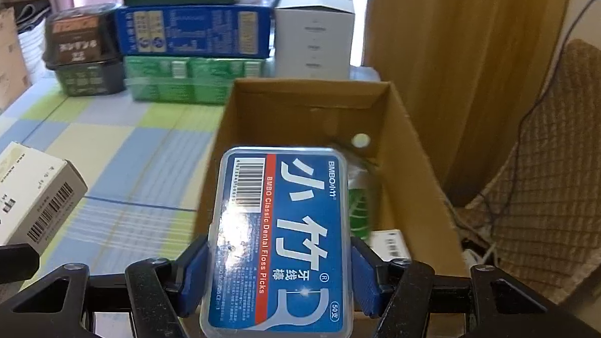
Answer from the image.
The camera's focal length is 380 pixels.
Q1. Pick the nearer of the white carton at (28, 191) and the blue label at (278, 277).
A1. the blue label

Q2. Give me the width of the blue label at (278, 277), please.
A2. roughly 0.043 m

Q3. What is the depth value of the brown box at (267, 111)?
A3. roughly 0.515 m

